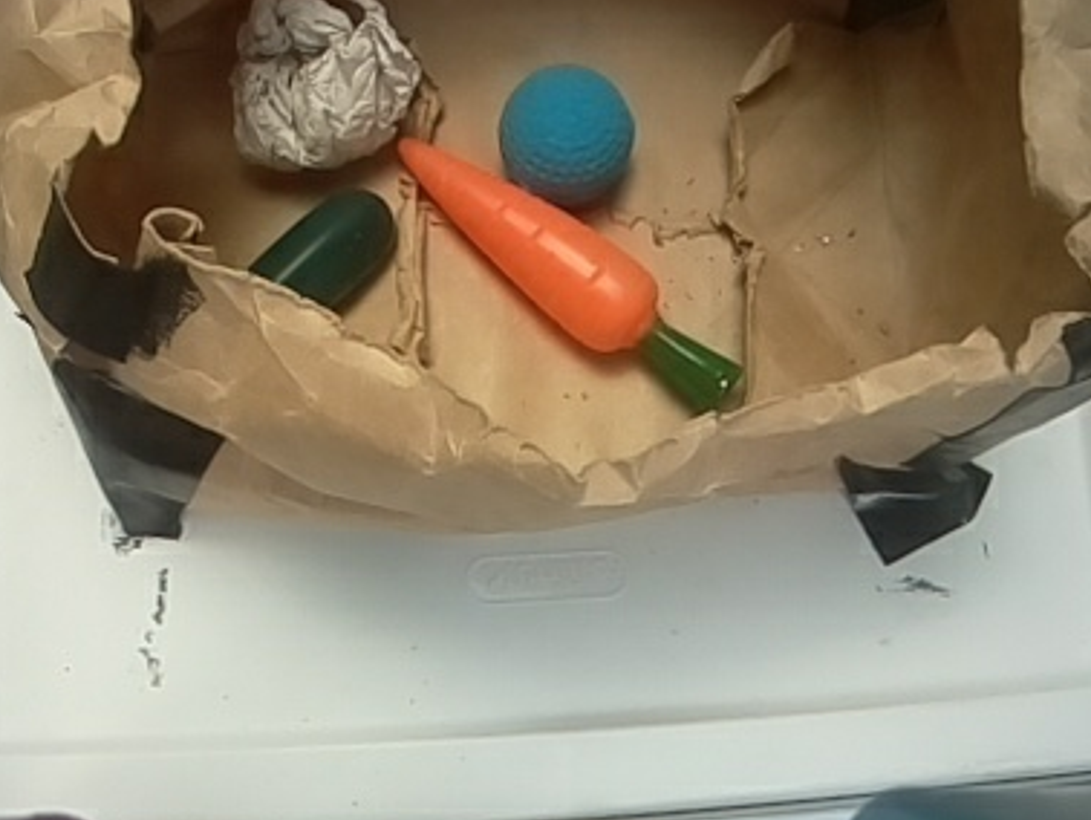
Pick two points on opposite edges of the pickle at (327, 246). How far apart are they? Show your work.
Physical size ≈ 2.8 cm
Edge pixels: (300, 220), (368, 287)
Size in the image = √((368 - 300)² + (287 - 220)²) = 95 px
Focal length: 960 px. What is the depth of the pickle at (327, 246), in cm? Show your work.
Distance = focal length × physical size / size in the image = 960 × 2.8 / 95 = 28.3 cm
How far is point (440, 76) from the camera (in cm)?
30.8
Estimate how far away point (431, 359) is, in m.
0.297
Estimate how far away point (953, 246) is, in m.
0.264
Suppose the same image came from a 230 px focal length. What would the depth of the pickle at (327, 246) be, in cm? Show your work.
Distance = focal length × physical size / size in the image = 230 × 2.8 / 95 = 6.8 cm
